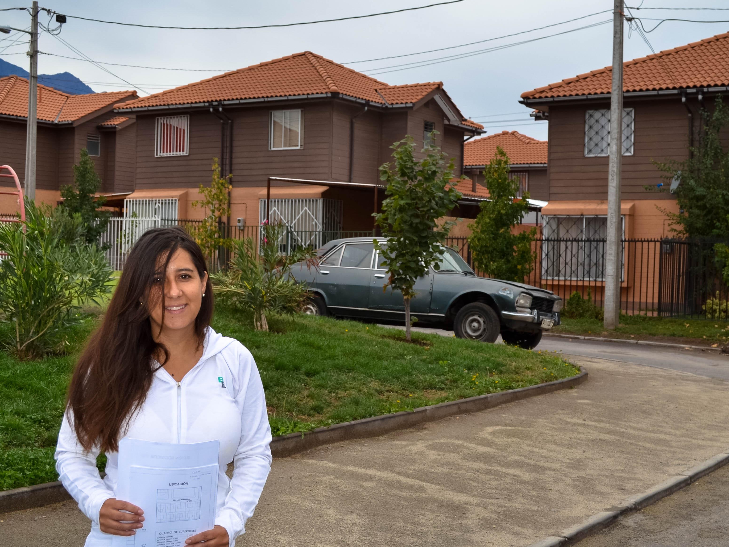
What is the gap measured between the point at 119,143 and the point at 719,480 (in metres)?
36.5

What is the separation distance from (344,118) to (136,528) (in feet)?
93.5

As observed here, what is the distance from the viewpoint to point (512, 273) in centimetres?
2155

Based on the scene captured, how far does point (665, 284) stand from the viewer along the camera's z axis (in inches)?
967

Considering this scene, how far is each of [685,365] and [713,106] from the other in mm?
11413

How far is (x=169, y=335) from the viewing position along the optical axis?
2801 millimetres

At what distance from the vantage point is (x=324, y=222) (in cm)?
2940

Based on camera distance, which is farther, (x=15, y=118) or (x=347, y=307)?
(x=15, y=118)

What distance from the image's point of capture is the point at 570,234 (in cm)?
2659

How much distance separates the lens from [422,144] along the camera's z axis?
30.4 m

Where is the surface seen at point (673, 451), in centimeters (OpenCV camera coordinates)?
(284, 164, 844)

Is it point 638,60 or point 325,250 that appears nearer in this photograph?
point 325,250

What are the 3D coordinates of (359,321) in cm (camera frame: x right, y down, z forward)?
(-8, 84, 1643)

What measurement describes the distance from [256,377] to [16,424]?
4729mm

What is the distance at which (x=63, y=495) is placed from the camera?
6.16 meters

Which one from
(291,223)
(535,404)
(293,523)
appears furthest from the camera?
(291,223)

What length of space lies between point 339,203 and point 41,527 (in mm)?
24634

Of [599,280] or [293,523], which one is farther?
[599,280]

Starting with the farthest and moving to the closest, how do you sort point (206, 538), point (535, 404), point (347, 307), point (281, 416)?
1. point (347, 307)
2. point (535, 404)
3. point (281, 416)
4. point (206, 538)

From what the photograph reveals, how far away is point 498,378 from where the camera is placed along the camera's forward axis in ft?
37.3

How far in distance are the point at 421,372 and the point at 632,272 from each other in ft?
51.7

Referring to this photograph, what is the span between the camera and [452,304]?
50.9ft

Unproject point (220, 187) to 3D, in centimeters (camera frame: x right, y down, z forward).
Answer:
(-309, -186, 2023)
